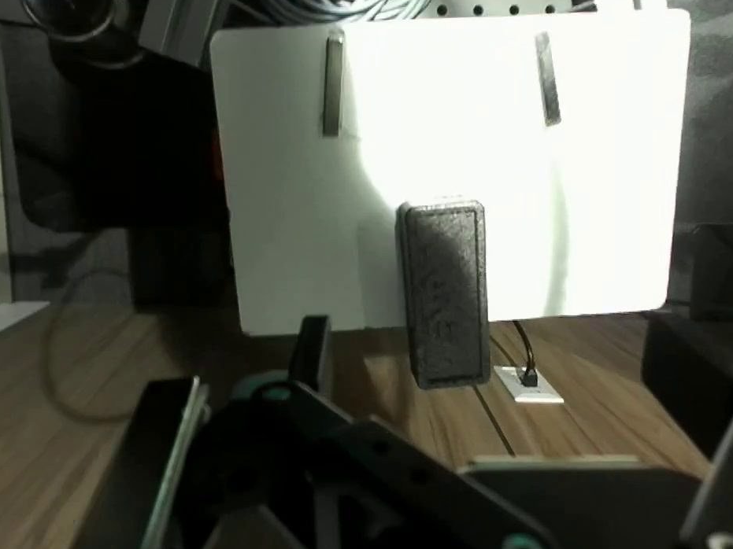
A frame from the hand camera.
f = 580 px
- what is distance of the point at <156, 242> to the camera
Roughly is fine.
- About 1.35 meters.
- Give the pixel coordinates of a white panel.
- <294, 226>
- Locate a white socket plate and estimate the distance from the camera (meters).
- <527, 395>, 0.99 meters
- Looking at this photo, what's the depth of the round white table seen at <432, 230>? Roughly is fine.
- No round white table in this image.
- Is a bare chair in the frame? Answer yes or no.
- No.
